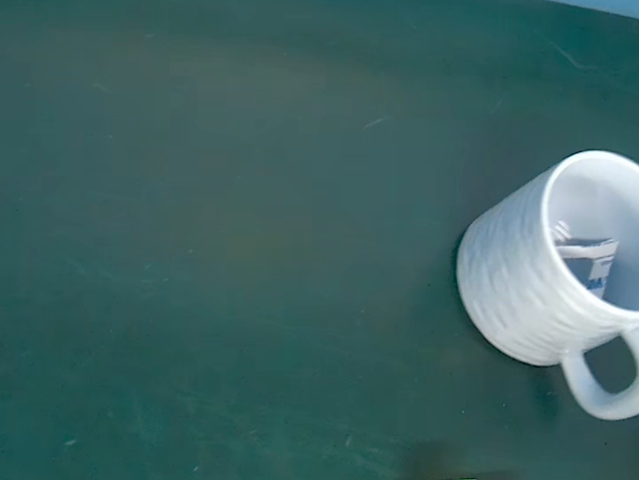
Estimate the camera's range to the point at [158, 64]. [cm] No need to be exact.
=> 39 cm.
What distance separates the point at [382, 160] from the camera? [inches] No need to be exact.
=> 16 in.
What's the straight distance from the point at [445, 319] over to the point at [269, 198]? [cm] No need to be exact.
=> 13 cm.
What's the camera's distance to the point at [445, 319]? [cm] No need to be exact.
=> 38 cm.
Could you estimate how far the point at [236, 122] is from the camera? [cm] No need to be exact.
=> 39 cm.
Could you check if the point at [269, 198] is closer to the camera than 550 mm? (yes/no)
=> Yes.
